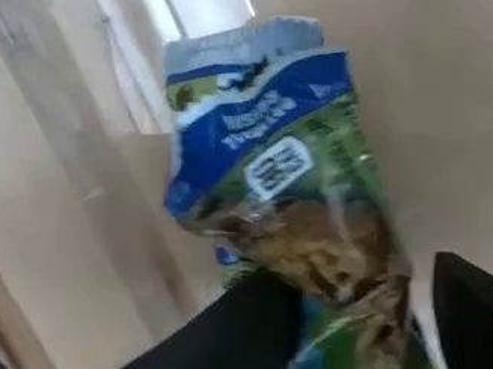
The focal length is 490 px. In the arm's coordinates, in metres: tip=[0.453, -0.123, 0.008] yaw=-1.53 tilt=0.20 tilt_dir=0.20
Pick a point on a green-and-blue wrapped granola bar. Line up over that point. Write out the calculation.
Green-and-blue wrapped granola bar: at (287, 210)
Where the gripper would land: (361, 271)
Gap right in the image ≈ -0.014 m
Gap up in the image ≈ 0.018 m
Image right, in the arm's axes = (cos(yaw), sin(yaw)) = (cos(-1.53), sin(-1.53)) = (0.041, -0.999)
Image up, in the arm's axes = (-sin(yaw), cos(yaw)) = (0.999, 0.041)
Move = gap right × image right + gap up × image up = -0.014 × (0.041, -0.999) + 0.018 × (0.999, 0.041) = (0.017, 0.015) m
Goal = tip + move = (0.453, -0.123) + (0.017, 0.015) = (0.470, -0.108) m
Distance to move = √(0.017² + 0.015²) = 0.023 m
Lined up already (within 0.02 m)? 0.023 ≥ 0.02, so no
